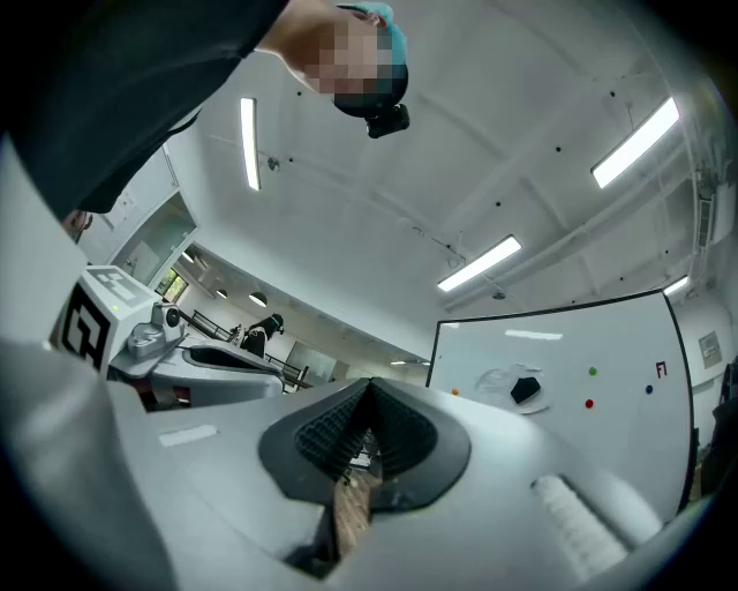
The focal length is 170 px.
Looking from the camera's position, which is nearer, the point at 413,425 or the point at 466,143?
the point at 413,425

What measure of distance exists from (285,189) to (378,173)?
1880 millimetres

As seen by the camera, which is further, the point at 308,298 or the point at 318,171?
the point at 308,298

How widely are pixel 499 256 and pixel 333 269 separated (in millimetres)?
3069

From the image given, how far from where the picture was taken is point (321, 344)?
17.437 feet

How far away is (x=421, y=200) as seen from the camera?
2.379 meters

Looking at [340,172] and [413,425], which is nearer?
[413,425]

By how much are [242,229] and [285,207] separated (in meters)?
1.133

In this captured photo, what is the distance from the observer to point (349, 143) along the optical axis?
199.9cm

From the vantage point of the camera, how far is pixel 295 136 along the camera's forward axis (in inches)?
80.54

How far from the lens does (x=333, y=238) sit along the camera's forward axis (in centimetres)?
357.1

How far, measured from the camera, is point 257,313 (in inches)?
200.20

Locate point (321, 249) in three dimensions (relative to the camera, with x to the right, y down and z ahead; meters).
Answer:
(-1.115, -0.923, 3.704)

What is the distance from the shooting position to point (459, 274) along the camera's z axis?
2144 millimetres

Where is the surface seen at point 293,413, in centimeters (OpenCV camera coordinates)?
(-2.9, 4.6, 5.4)

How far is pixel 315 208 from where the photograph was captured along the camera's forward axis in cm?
309.2

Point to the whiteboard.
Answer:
[564, 358]

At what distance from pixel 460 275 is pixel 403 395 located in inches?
94.26
